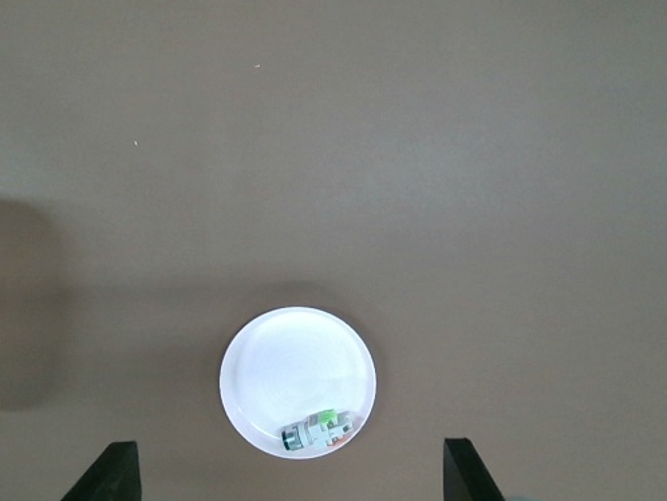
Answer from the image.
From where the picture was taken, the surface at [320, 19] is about 596 mm away.
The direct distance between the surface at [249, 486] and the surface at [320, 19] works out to 566 mm.
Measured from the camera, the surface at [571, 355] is 623 mm away.
